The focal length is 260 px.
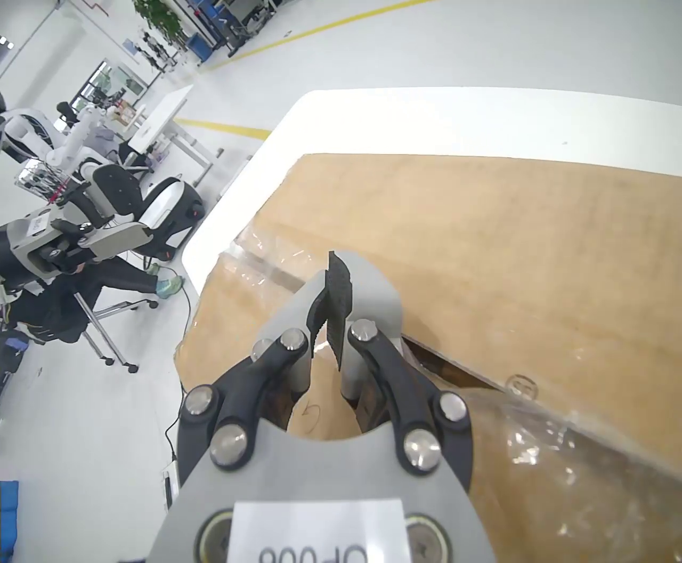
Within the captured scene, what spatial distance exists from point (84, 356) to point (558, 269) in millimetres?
3248

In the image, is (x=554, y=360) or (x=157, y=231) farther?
(x=157, y=231)

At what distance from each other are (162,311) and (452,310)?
7.218ft

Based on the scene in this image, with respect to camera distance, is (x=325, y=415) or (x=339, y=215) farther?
(x=339, y=215)

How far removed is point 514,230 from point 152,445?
6.243ft

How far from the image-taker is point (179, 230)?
73.34 inches

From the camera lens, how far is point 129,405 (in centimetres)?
155.9

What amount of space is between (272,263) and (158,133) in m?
1.893

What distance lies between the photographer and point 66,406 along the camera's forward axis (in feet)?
6.447

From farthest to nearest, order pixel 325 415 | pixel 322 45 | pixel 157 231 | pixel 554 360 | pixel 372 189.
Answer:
1. pixel 322 45
2. pixel 157 231
3. pixel 372 189
4. pixel 325 415
5. pixel 554 360

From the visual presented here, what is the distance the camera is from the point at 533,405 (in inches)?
3.37

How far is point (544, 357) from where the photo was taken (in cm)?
9.0

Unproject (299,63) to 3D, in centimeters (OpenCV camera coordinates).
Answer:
(-35.4, -199.9, 244.7)

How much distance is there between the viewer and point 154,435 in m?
1.339

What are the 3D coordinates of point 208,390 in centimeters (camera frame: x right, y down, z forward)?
(-3.5, 3.4, 7.0)

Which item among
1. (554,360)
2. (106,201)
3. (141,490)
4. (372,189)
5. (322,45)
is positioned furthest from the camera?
(322,45)

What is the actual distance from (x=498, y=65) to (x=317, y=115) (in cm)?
117.0

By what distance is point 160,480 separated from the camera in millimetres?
1196

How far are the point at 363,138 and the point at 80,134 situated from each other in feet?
5.618

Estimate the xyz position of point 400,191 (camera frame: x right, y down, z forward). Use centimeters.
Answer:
(4.1, -4.8, 16.3)

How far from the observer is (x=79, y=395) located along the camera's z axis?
6.329 ft

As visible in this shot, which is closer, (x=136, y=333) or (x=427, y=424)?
(x=427, y=424)

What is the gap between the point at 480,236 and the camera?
0.123m
